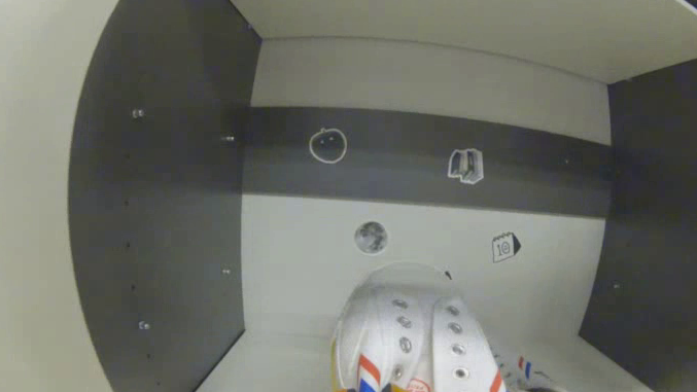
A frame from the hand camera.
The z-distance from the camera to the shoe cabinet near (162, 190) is 17.0 cm.
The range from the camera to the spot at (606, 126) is 26.5 cm.
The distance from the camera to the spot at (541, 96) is 27.3 cm.
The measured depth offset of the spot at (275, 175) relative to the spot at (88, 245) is 18.8 cm.
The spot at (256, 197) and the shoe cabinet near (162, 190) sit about 13.4 cm from each other.
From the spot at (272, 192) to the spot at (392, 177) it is 11.2 cm.
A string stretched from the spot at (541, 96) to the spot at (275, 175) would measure 27.4 cm.
